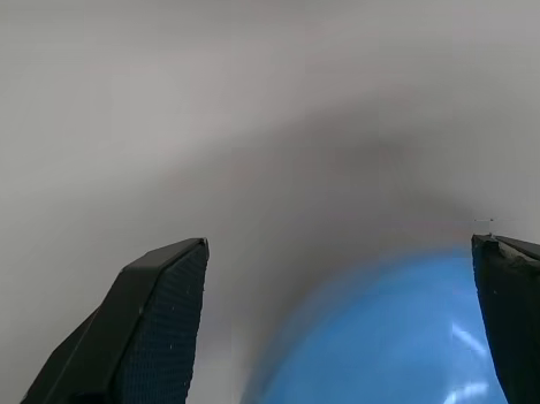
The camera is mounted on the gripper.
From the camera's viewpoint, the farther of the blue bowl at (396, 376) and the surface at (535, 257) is the blue bowl at (396, 376).
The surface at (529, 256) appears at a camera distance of 0.08m.
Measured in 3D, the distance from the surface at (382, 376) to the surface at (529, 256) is 0.10m.
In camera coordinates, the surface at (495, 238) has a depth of 0.09m.
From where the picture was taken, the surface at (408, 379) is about 0.16m away.
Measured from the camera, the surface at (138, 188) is 0.16m away.
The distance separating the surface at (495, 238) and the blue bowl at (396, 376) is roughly 0.09m.
